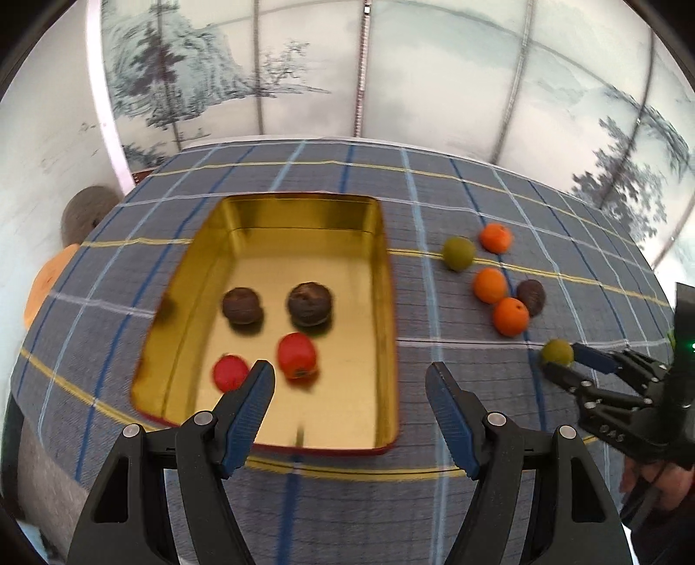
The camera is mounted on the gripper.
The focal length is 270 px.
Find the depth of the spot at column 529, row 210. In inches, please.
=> The depth is 15.2 inches.
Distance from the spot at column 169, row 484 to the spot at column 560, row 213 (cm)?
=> It comes to 71.2 centimetres.
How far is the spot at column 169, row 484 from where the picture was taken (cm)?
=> Somewhere near 12.7 centimetres.
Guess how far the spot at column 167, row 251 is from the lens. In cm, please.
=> The spot at column 167, row 251 sits about 27.3 centimetres away.
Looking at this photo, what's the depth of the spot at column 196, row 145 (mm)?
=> The spot at column 196, row 145 sits about 505 millimetres away.
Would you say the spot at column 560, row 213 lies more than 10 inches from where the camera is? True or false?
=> true
